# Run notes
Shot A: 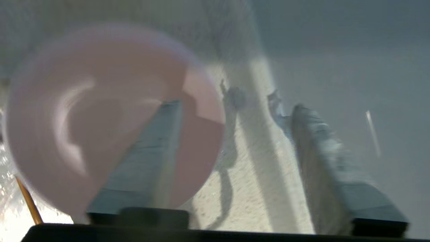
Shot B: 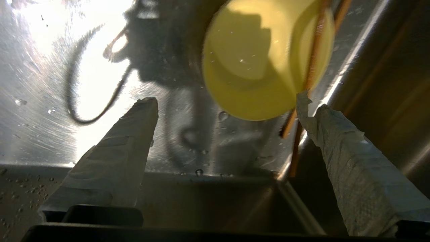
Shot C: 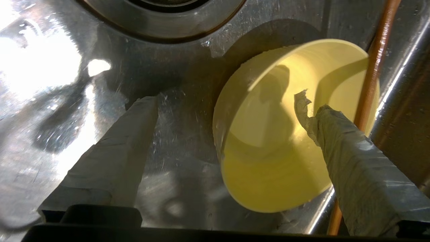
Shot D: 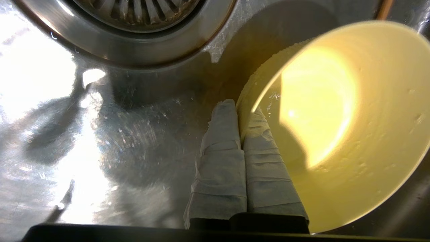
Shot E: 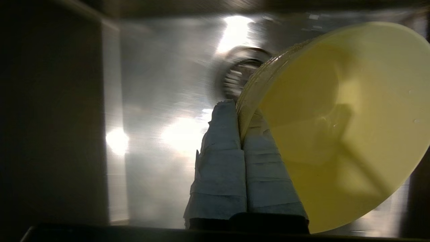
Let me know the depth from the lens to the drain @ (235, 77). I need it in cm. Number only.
34.0
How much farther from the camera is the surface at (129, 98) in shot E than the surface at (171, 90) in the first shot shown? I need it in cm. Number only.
19.6
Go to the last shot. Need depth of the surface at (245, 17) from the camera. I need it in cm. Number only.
32.5
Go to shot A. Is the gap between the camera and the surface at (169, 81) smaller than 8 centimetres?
no
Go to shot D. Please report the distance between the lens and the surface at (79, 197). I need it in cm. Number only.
15.7
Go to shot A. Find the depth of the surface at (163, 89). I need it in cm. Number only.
16.7
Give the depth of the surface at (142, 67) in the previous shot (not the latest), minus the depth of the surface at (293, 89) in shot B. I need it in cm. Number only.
-10.9
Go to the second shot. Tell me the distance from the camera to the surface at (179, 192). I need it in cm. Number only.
27.0
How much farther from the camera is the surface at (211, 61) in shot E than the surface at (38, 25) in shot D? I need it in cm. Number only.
22.2
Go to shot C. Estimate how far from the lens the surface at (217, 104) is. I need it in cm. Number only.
15.9
